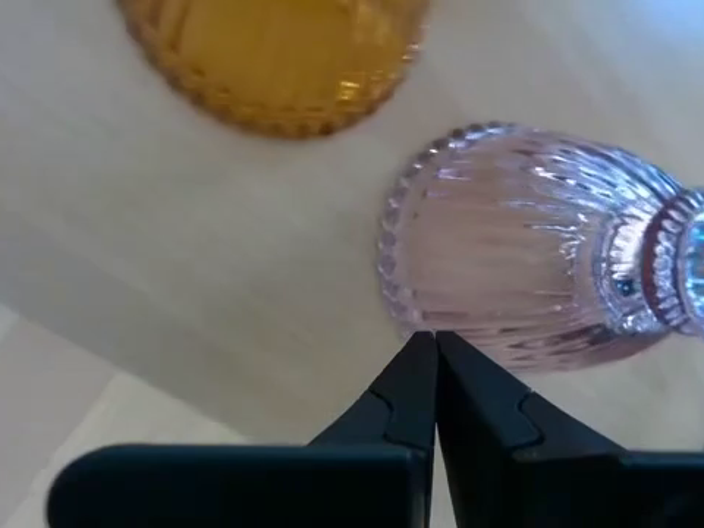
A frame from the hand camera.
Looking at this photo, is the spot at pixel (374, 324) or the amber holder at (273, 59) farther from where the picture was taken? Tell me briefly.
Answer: The more distant is the spot at pixel (374, 324).
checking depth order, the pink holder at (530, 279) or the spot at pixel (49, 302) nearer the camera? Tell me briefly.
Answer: The spot at pixel (49, 302) is in front.
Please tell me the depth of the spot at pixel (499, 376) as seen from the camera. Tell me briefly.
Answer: It's 7.9 centimetres away.
